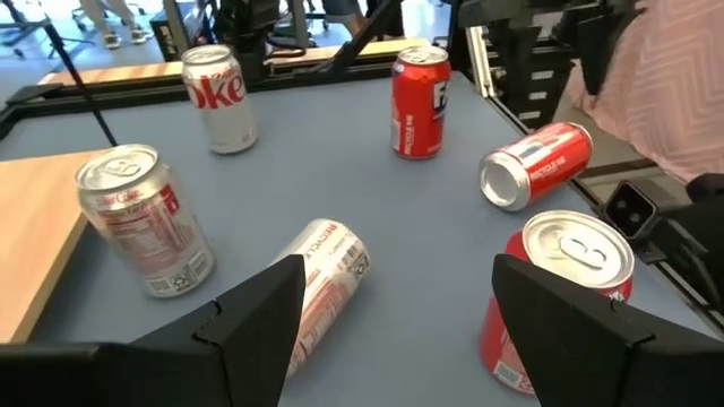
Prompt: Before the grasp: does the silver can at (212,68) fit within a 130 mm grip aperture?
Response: yep

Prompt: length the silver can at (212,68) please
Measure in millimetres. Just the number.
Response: 129

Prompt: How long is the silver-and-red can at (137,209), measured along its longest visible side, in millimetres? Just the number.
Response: 126

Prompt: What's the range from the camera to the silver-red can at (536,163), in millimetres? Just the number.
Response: 350

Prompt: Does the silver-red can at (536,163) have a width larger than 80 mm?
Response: nope

